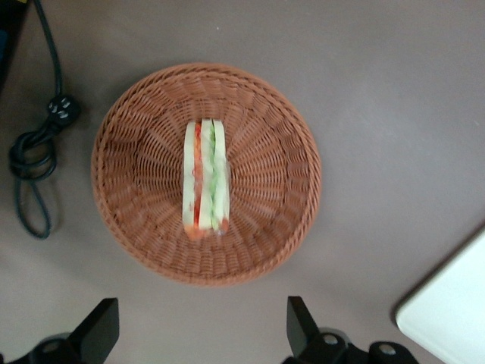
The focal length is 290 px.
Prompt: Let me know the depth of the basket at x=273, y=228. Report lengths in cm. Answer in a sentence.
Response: The basket at x=273, y=228 appears at a camera distance of 42.0 cm.

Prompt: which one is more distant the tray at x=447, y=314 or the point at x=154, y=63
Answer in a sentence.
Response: Between the point at x=154, y=63 and the tray at x=447, y=314, the one that lies farther from the camera is the tray at x=447, y=314.

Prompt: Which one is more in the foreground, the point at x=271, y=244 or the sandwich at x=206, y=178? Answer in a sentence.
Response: In the comparison between the point at x=271, y=244 and the sandwich at x=206, y=178, the closer to the camera is the sandwich at x=206, y=178.

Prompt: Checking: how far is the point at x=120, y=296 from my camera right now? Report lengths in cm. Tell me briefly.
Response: The depth at the point at x=120, y=296 is 48.7 cm.

